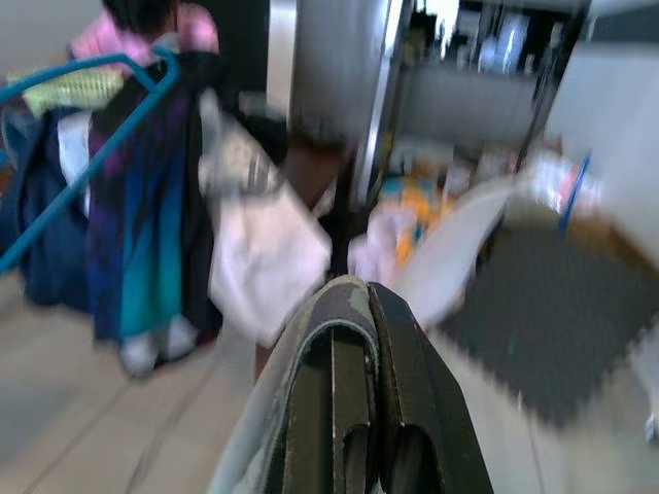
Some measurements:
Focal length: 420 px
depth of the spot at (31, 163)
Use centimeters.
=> 54.3
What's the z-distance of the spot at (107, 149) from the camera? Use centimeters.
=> 44.7
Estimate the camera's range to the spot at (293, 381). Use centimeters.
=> 6.9
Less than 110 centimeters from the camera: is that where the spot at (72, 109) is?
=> yes
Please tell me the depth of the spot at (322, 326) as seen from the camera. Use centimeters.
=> 7.7
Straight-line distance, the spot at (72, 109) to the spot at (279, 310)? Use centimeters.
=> 38.0
